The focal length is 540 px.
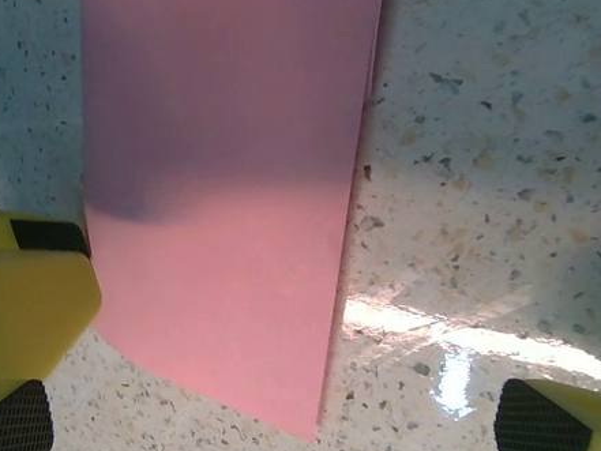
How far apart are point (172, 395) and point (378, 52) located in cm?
13.2

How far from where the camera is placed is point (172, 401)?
0.183 meters

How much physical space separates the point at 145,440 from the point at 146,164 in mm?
107

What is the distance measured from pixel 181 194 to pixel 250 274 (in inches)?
1.24

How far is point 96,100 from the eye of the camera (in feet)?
0.541

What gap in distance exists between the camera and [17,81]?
0.184m

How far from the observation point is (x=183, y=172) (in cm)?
15.3

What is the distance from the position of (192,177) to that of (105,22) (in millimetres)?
55

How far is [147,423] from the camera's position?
194 millimetres

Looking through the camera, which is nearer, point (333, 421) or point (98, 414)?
point (333, 421)

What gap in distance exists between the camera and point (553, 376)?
114 mm

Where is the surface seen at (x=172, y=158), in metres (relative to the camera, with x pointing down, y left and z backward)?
(-0.020, 0.038, -0.154)

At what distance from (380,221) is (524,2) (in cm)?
5.3

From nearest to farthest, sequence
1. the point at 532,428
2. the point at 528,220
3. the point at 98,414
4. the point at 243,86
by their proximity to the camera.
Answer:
the point at 532,428, the point at 528,220, the point at 243,86, the point at 98,414

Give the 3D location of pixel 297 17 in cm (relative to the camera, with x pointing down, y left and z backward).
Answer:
(-4.8, 0.1, -12.2)

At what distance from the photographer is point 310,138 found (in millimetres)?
128

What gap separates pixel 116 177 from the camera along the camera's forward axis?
0.169 metres

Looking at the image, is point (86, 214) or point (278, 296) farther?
point (86, 214)

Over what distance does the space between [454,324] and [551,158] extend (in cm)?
4.2

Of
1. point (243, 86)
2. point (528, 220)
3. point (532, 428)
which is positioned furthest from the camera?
point (243, 86)

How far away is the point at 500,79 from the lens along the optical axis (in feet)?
0.340

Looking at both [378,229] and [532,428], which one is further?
[378,229]

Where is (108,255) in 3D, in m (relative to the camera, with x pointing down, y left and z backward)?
(0.010, 0.067, -0.182)
